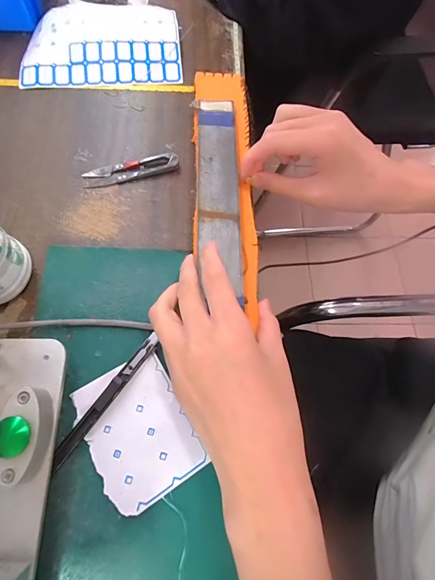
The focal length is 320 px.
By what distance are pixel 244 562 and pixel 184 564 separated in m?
0.06

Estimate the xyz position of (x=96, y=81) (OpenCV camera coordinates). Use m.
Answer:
(-0.150, -0.260, 0.380)

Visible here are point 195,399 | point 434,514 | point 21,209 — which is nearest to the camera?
point 195,399

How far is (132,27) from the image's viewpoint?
0.39 meters

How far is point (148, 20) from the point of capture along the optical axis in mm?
394

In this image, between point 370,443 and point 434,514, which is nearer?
point 434,514

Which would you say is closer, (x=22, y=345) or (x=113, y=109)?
(x=22, y=345)

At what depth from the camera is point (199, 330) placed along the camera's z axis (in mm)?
228

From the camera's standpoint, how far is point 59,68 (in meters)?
0.38

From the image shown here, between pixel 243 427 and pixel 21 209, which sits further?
pixel 21 209

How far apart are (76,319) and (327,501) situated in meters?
0.32

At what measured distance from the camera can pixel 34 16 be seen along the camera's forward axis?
39.0cm

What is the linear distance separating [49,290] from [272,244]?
35.12 inches

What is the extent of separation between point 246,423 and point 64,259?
21.8 cm

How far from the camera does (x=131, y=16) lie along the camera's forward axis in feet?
1.30

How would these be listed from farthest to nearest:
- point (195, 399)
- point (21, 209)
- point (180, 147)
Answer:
1. point (180, 147)
2. point (21, 209)
3. point (195, 399)

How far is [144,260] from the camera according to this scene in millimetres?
306

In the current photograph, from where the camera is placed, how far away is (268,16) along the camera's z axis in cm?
42.8

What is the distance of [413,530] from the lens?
283 millimetres

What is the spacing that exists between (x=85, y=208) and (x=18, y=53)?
0.846ft

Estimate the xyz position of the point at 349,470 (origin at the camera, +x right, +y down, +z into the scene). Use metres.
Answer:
(0.147, 0.202, 0.384)

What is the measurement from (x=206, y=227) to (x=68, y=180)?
165 millimetres

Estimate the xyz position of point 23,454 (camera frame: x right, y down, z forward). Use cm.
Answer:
(-12.5, 10.5, 20.7)
